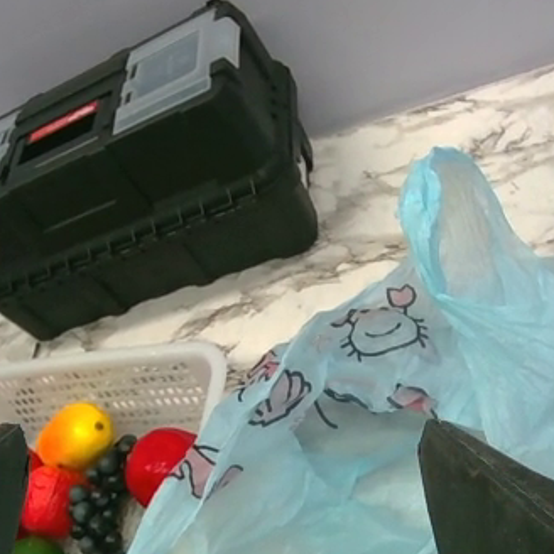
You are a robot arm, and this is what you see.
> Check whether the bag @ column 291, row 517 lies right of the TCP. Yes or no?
Yes.
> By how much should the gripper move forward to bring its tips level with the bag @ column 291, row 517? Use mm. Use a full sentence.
The remaining forward travel before the fingers are even with the bag @ column 291, row 517 is 128 mm.
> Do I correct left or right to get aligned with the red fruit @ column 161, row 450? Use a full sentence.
To bring the tool in line with the red fruit @ column 161, row 450, nudge it left.
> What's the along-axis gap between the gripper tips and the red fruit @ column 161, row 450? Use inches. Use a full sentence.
Measured along the approach axis, the fingertips are short of the red fruit @ column 161, row 450 by 8.3 in.
